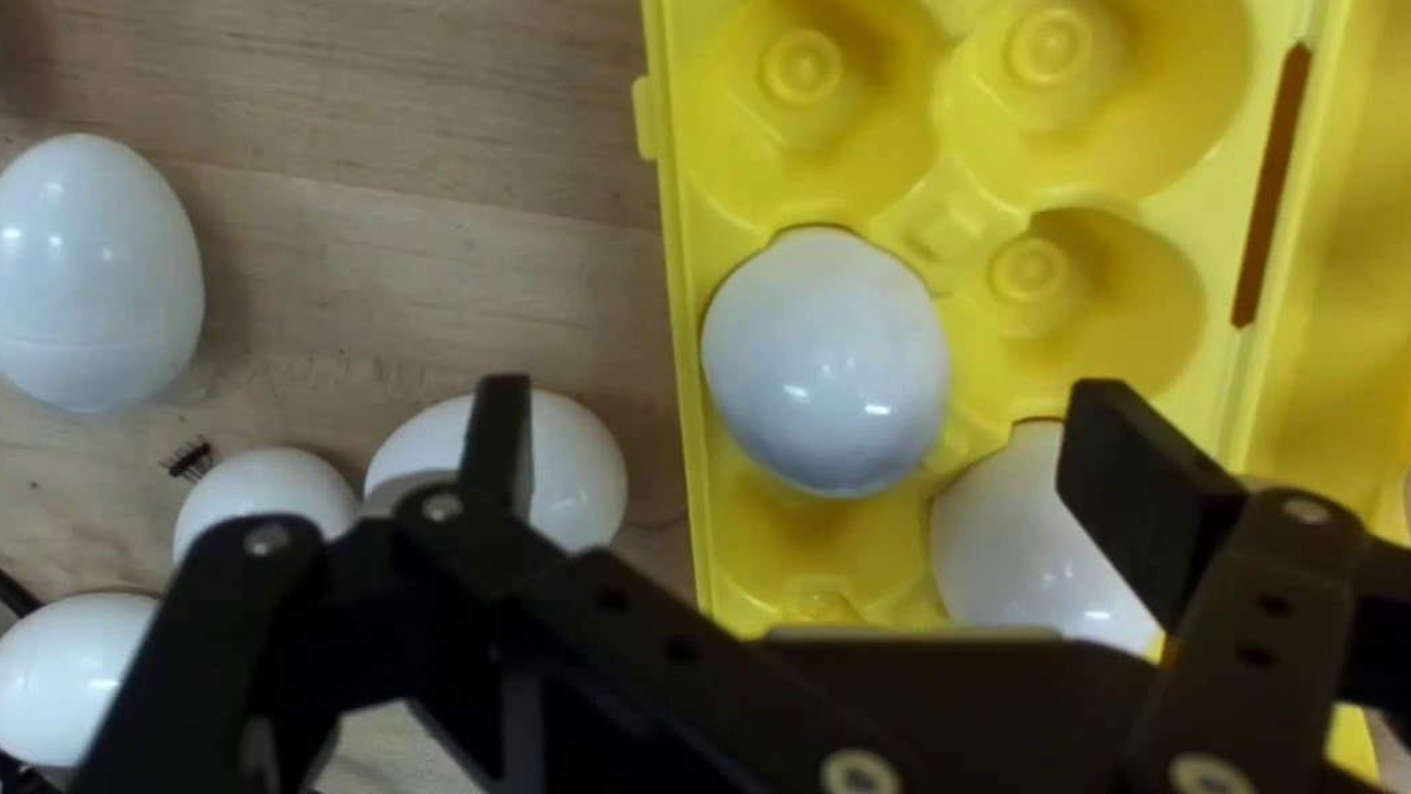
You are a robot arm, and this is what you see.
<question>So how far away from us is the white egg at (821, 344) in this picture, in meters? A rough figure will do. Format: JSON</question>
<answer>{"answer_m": 0.16}</answer>
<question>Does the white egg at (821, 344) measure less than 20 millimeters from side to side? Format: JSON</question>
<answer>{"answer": false}</answer>
